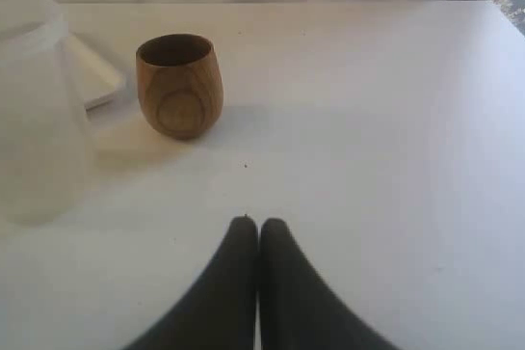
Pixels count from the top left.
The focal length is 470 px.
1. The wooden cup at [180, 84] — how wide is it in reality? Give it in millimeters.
79mm
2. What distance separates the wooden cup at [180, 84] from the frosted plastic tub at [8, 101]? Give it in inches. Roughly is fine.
6in
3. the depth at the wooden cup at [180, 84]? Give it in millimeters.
419mm
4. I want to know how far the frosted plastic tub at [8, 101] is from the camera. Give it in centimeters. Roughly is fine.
31cm
